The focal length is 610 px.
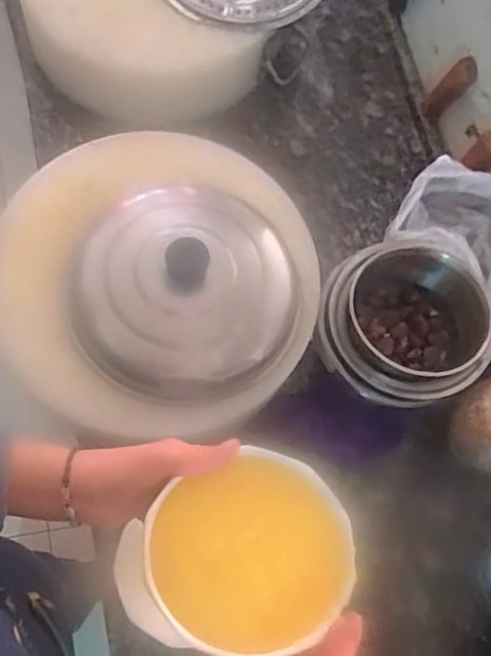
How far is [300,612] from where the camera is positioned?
0.419 m

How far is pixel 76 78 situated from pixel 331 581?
74.8 centimetres

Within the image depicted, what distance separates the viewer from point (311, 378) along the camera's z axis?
2.545 feet

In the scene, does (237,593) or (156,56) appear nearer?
(237,593)

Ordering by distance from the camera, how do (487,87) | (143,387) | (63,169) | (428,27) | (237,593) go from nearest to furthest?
(237,593), (143,387), (63,169), (487,87), (428,27)

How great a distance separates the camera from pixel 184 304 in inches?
25.34

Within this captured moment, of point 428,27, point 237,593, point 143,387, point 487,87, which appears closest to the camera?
point 237,593

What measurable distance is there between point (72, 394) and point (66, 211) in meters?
0.215

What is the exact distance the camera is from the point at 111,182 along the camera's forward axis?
2.426 feet

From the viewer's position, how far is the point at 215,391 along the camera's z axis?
0.646 metres

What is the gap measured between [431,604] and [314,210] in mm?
533

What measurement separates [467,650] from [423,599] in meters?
0.067

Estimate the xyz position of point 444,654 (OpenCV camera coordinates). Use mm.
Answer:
(221, 366, 670)

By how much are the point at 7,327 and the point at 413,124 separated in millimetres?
623

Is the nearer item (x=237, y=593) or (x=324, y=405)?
(x=237, y=593)

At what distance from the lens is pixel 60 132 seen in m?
0.884

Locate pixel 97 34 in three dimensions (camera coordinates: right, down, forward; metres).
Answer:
(-0.206, -0.387, 0.874)

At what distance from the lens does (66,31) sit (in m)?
0.867

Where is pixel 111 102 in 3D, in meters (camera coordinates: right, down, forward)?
(-0.199, -0.316, 0.918)

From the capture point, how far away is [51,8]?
874mm

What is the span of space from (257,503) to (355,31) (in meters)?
0.802

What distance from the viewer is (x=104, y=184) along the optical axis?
0.739 meters
